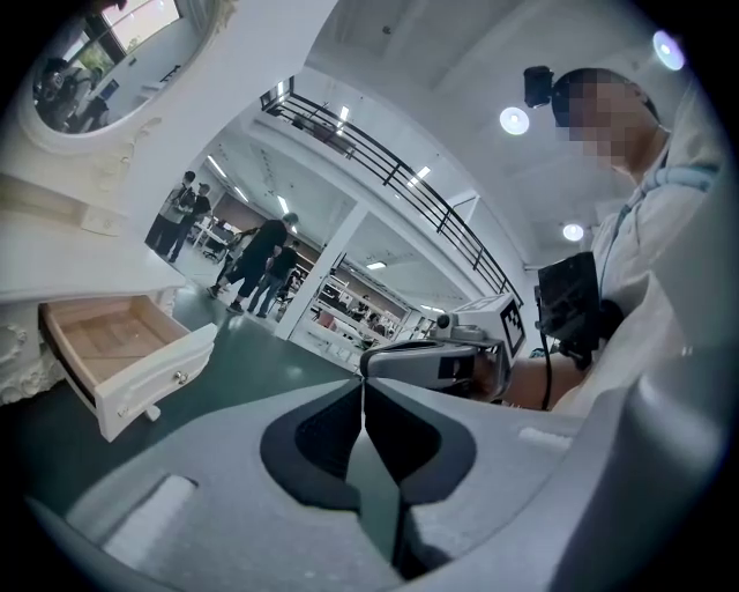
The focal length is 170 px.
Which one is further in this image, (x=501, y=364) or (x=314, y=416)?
(x=501, y=364)

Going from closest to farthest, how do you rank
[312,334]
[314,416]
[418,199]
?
[314,416] → [418,199] → [312,334]

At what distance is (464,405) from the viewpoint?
63mm

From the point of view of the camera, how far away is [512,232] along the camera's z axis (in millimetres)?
3776

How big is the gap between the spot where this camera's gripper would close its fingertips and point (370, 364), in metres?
0.017

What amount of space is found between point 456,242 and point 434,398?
3.739 meters

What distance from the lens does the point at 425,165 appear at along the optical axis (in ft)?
11.680

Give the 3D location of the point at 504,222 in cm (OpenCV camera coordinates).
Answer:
(358.5, -186.0, 368.2)

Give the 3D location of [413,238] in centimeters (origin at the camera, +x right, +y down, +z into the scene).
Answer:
(77.4, -90.3, 273.7)

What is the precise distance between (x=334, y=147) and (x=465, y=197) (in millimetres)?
3260

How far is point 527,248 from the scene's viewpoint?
12.803 feet

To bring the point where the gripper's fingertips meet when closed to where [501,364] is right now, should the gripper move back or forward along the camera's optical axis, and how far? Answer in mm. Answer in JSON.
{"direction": "forward", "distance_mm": 23}

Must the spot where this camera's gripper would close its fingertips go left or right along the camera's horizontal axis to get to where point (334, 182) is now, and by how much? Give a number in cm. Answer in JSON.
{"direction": "left", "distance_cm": 50.1}

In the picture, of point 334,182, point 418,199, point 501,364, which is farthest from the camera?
point 418,199

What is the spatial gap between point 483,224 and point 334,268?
367.7 centimetres

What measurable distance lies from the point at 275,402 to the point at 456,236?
3.738 meters

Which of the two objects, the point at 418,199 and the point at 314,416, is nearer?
the point at 314,416

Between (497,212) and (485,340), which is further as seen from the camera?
(497,212)

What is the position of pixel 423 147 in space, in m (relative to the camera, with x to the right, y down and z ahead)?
(1.277, -3.313, 3.164)

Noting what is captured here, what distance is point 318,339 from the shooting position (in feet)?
11.174

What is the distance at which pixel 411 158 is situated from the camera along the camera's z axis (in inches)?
135.33

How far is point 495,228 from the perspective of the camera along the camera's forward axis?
3.714 meters

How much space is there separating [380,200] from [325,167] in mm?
1019

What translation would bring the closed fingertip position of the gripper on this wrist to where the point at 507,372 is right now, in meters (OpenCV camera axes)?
(0.129, 0.024, 0.024)

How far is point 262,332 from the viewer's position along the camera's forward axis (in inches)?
90.87

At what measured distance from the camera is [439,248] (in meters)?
2.837

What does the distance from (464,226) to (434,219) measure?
0.755 m
